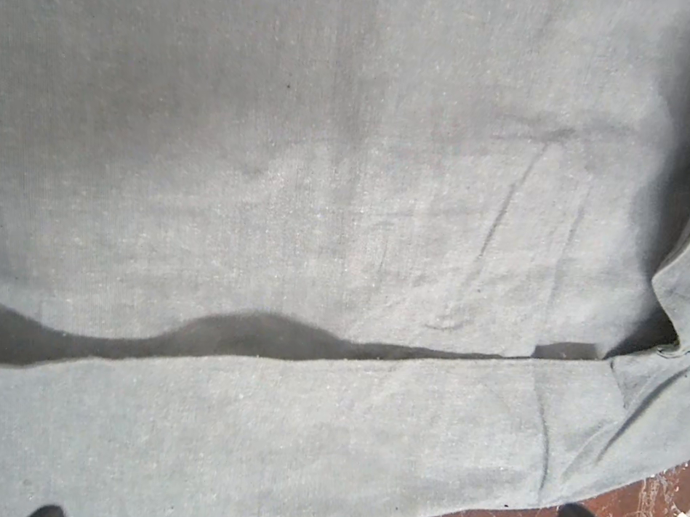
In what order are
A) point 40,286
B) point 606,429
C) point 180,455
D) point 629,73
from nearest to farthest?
point 40,286 < point 180,455 < point 629,73 < point 606,429

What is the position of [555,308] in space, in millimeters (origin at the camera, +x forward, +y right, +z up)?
(232, 95, -22)

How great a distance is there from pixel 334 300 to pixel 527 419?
0.122 meters

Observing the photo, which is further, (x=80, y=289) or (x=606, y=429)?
(x=606, y=429)

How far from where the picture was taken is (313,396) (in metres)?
0.194

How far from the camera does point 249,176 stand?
6.59 inches

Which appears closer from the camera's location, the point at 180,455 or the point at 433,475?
the point at 180,455

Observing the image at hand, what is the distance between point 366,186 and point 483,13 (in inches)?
2.95

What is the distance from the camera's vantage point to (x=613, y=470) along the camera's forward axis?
0.282 meters

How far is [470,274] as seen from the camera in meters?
0.209

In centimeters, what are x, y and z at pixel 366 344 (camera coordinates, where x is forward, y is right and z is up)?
(19.9, 0.8, -3.3)

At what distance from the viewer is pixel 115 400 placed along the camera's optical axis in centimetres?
16.4

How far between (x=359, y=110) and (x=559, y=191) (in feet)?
0.319

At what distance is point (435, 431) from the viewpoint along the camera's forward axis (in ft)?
0.733

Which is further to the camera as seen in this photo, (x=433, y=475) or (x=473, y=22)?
(x=433, y=475)

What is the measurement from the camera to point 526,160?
20.7 centimetres

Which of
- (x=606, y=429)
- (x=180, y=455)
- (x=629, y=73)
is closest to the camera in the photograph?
(x=180, y=455)

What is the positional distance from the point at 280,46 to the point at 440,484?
0.193 m

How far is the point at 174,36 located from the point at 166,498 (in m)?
0.153

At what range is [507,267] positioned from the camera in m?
0.216

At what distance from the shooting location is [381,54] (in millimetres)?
176

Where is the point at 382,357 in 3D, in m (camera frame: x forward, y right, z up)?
(0.203, 0.015, -0.038)

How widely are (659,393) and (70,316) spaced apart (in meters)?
0.285
